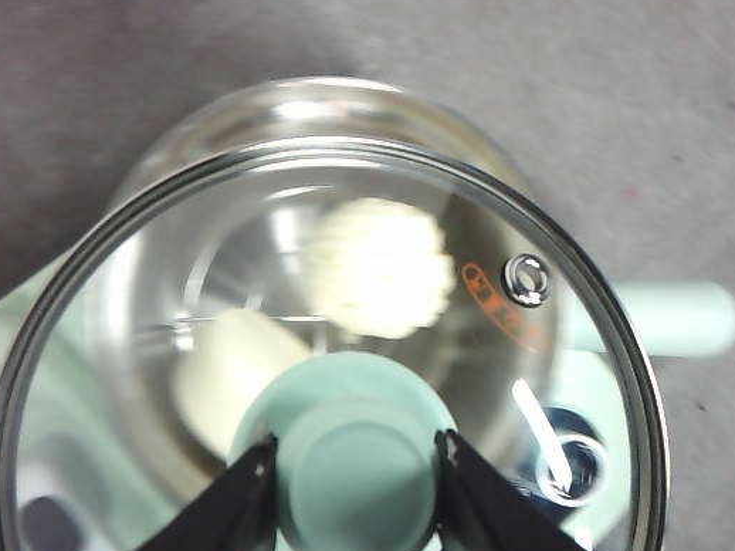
> Give me the direct distance from the surface at [327, 517] to the surface at [403, 453]. (in m)
0.016 m
> How far off is the surface at [327, 517] from whoever took this picture?
a. 0.071 m
b. 0.103 m
b. 0.103 m
> From the camera, how far is the surface at [281, 46]?
a. 0.077 m
b. 0.366 m
c. 0.035 m
d. 0.168 m
b. 0.366 m
> Which is closer to the camera if you compare the surface at [637, 355] and the surface at [561, 511]?
a. the surface at [561, 511]
b. the surface at [637, 355]
b. the surface at [637, 355]
> Determine whether the surface at [403, 453] is positioned at a distance of less than 0.2 m from the camera.
a. No
b. Yes
b. Yes
> Need depth of the surface at [670, 260] from the camera.
a. 0.389 m
b. 0.265 m
a. 0.389 m
> Is the gap between the camera and the surface at [522, 425] smaller than 0.1 m?
a. No
b. Yes
a. No
> Taking depth into account, what's the distance between the surface at [281, 46] and the surface at [670, 260]?
a. 0.259 m
b. 0.131 m
c. 0.364 m
d. 0.184 m
a. 0.259 m
